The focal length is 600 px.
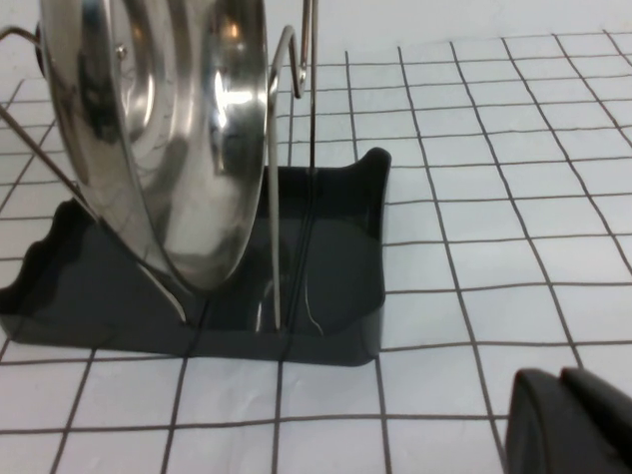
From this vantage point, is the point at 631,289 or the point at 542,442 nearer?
the point at 542,442

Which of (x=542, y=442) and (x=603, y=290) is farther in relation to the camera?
(x=603, y=290)

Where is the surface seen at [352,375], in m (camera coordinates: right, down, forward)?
(0.020, 0.077, 0.334)

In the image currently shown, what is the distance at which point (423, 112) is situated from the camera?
0.529 meters

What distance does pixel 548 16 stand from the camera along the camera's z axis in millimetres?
622

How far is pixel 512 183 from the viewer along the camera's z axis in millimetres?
459

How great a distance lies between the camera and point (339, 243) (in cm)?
40.7

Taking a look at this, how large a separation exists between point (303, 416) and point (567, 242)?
22.0 cm

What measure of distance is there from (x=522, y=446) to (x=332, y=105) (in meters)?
0.458

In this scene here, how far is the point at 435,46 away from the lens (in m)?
0.616

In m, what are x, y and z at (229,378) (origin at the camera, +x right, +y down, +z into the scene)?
(-0.048, 0.078, 0.332)

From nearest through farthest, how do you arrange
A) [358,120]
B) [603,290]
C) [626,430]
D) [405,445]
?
[626,430], [405,445], [603,290], [358,120]

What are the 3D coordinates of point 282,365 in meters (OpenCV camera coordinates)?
(-0.019, 0.072, 0.338)

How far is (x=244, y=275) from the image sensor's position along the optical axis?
386mm

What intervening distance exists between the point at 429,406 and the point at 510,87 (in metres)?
0.350

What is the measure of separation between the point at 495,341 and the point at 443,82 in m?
0.295

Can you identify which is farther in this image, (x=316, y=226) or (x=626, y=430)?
(x=316, y=226)

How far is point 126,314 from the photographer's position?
36.1 centimetres

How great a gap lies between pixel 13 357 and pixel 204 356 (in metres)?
0.107

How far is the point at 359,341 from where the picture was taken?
0.330m

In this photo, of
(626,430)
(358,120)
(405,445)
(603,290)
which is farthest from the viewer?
(358,120)

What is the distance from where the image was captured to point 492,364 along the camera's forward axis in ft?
1.114

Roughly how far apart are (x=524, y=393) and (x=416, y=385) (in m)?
0.229
